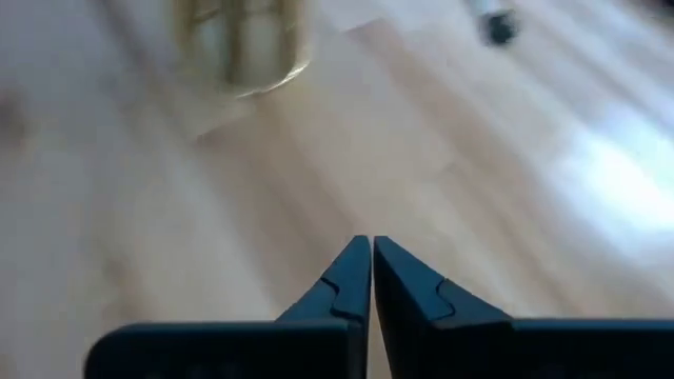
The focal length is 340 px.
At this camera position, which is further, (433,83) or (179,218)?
(433,83)

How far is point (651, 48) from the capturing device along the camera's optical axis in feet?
0.907

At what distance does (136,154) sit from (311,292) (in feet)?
0.487

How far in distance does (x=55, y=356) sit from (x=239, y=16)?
16.7 cm

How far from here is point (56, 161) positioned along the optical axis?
0.543 ft

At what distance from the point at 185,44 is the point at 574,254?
0.243m

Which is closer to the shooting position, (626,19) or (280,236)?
(280,236)

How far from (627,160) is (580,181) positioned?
4.4 cm

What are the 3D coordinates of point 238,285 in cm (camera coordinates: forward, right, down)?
(15.2, -4.6, 4.2)

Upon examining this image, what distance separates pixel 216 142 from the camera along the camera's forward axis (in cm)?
18.2

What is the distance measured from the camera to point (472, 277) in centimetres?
16.9

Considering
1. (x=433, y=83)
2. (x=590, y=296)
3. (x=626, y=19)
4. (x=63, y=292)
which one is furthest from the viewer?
(x=626, y=19)

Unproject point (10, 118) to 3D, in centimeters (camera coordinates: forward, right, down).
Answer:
(17.2, -16.9, -3.7)

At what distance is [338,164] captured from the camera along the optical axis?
0.187 m

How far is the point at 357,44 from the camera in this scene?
231mm

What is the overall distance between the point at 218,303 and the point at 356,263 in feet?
0.300

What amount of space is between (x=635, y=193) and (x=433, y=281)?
208 millimetres

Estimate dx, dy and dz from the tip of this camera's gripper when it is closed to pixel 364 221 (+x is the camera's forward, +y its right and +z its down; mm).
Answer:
(65, 1, -3)

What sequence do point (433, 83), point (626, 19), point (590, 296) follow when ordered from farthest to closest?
point (626, 19), point (433, 83), point (590, 296)

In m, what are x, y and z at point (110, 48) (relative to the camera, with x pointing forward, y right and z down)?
(0.201, -0.138, -0.084)

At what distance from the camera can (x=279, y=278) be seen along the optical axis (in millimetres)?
156

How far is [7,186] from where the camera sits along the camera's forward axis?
0.515 ft

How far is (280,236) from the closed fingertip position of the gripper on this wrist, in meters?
0.069

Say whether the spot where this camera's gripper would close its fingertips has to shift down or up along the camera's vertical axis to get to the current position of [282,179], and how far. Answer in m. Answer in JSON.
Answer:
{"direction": "up", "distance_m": 0.025}

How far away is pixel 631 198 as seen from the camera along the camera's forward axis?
20.5 cm

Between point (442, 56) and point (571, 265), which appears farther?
point (442, 56)

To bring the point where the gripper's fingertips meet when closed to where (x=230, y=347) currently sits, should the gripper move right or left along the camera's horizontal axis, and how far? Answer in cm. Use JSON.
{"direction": "left", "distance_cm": 2.2}
